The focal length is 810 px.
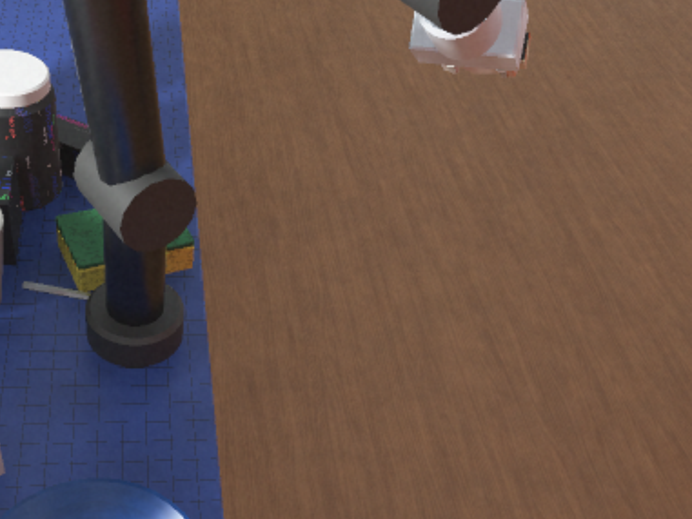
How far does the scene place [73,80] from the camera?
941 millimetres

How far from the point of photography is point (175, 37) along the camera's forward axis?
3.461 ft

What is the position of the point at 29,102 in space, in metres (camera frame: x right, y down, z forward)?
(-0.269, -0.131, 0.695)

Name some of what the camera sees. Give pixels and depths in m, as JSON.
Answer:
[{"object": "jar", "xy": [13, 118], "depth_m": 0.692}]

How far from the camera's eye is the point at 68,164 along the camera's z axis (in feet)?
2.628

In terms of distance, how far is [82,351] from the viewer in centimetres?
65.2

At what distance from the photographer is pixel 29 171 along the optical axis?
73.2 cm

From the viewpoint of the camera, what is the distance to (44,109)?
70.9 cm

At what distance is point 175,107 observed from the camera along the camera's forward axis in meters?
0.938

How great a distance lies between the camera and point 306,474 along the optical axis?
170.7 cm
